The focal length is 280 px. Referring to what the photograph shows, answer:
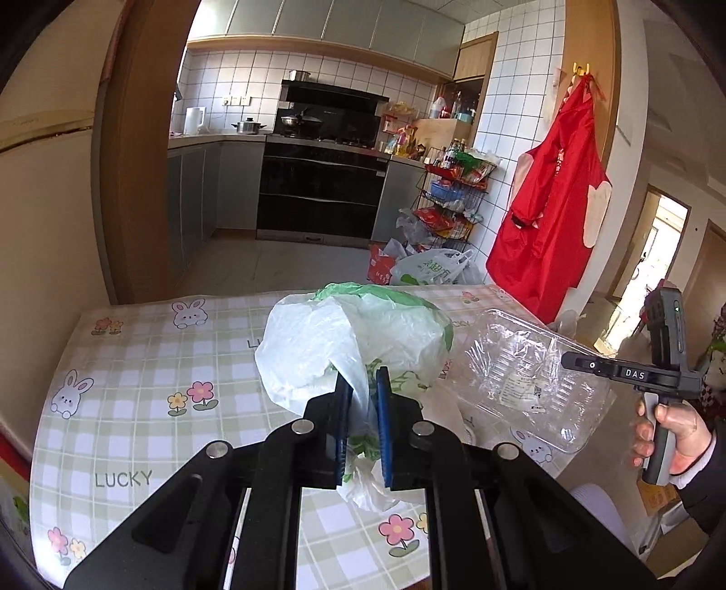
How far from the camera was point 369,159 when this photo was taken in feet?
6.130

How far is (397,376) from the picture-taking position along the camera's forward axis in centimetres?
12.6

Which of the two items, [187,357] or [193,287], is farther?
[193,287]

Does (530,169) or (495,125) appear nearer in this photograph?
(530,169)

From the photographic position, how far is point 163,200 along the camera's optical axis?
71.0 centimetres

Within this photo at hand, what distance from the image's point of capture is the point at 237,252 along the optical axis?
1.778 metres

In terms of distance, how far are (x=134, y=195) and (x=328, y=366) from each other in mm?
782

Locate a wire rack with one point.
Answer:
[453, 199]

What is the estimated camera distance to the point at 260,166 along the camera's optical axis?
5.656 feet

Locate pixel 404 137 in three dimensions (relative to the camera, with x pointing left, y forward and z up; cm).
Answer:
(-34.6, 195.3, 131.4)

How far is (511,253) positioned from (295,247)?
1514 millimetres

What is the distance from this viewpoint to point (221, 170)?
1653 mm

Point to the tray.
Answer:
(521, 376)

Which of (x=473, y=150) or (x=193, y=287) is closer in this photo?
(x=193, y=287)

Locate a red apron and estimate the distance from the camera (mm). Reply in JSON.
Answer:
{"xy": [549, 213], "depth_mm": 794}

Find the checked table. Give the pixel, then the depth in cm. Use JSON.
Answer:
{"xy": [135, 363], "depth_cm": 33.7}

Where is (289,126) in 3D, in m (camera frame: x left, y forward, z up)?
(0.537, 1.756, 1.315)

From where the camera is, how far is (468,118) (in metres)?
1.563

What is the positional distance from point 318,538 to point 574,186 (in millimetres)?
1149

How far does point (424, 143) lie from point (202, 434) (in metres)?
2.379

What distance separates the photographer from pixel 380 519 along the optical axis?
0.246 meters
